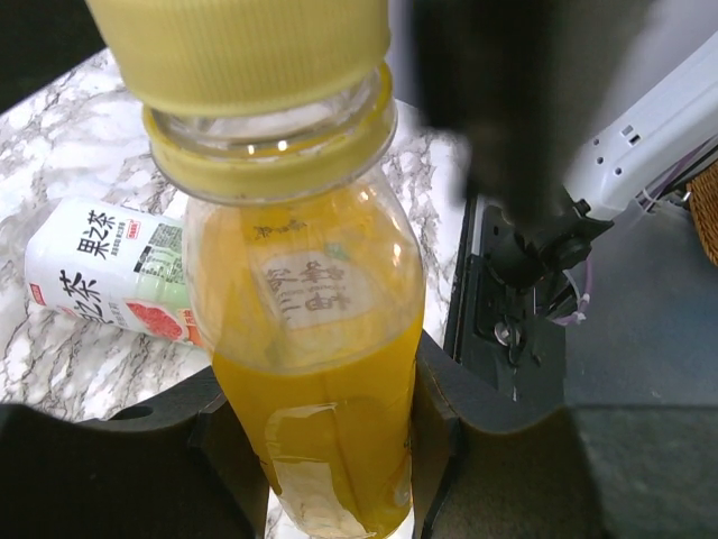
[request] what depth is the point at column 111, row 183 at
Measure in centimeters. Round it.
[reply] 43 cm from the camera.
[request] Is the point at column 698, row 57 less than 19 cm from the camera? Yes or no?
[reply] No.
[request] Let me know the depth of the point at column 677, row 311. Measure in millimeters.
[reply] I'd estimate 594 mm.
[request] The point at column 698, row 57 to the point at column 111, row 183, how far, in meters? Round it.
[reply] That's roughly 0.51 m.
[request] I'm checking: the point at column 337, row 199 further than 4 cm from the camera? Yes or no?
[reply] Yes.
